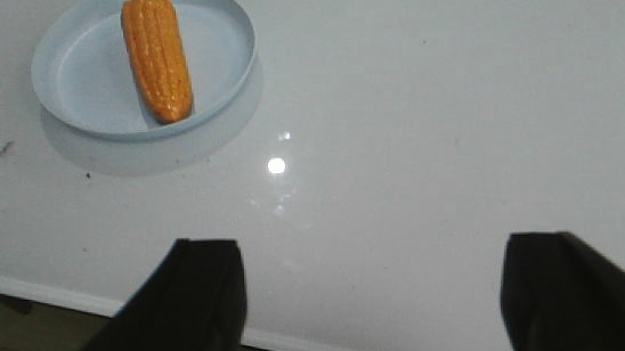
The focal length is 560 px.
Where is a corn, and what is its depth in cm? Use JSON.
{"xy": [157, 55], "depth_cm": 45.9}
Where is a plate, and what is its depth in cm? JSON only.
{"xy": [80, 75], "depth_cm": 49.4}
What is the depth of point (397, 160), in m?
0.447
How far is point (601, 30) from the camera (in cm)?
54.8
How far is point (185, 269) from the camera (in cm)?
9.8
